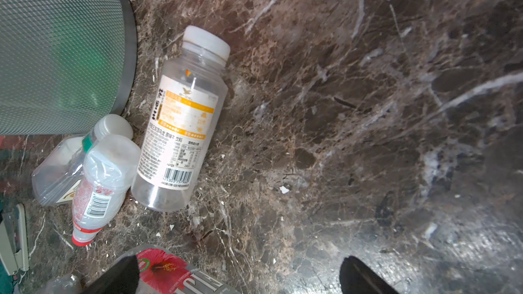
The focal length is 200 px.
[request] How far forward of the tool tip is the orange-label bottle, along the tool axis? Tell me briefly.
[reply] About 9.5 cm.
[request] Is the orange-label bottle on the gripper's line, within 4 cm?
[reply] nope
